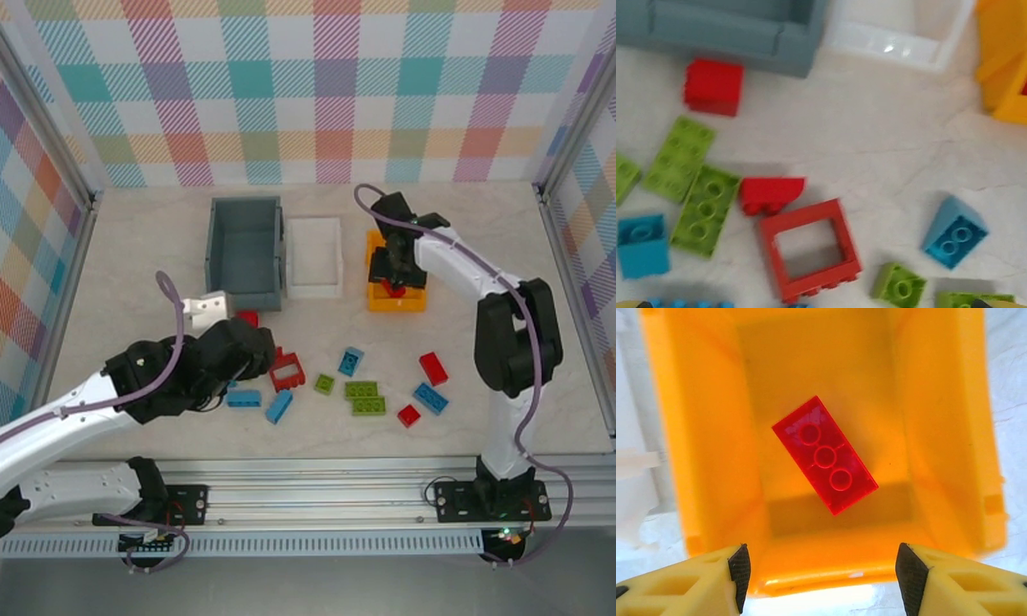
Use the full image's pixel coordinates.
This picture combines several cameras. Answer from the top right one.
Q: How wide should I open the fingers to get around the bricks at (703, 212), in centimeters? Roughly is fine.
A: 3 cm wide.
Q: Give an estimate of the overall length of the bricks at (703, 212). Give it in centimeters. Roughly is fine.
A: 6 cm or so.
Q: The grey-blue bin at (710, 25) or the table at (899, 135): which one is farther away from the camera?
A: Farther: the table
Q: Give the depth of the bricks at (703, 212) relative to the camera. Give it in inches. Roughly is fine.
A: The camera is 12 in from the bricks at (703, 212).
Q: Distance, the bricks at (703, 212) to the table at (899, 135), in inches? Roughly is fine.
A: Close to 8 in.
